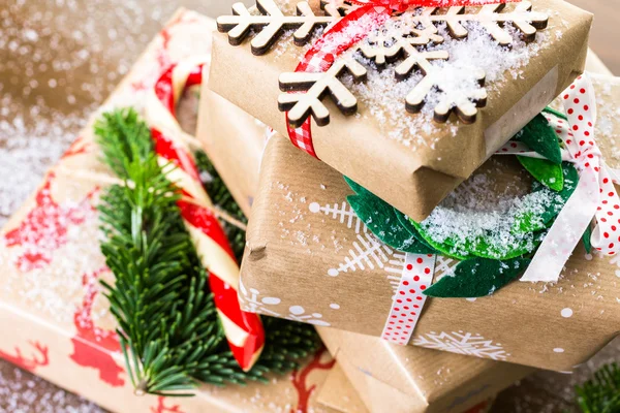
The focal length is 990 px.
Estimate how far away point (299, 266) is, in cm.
34.6
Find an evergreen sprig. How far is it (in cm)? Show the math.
Location: (169, 277)
Endpoints: (101, 118), (217, 384)
Size in pixels = sqrt((217 - 101)**2 + (384 - 118)**2) = 290 px
Actual size ~ 12.4 cm
Distance = focal length * actual size / size in pixels = 990 * 12.4 / 290 = 42.3 cm
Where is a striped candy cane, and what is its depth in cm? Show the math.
Location: (200, 210)
Endpoints: (163, 73), (250, 368)
Size in pixels = sqrt((250 - 163)**2 + (368 - 73)**2) = 308 px
Actual size ~ 13.6 cm
Distance = focal length * actual size / size in pixels = 990 * 13.6 / 308 = 43.7 cm
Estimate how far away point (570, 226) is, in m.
0.338
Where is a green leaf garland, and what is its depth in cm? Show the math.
Location: (482, 248)
Endpoints: (395, 248), (577, 182)
Size in pixels = sqrt((577 - 395)**2 + (248 - 182)**2) = 194 px
Actual size ~ 6.7 cm
Distance = focal length * actual size / size in pixels = 990 * 6.7 / 194 = 34.2 cm
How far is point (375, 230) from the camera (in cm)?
33.9
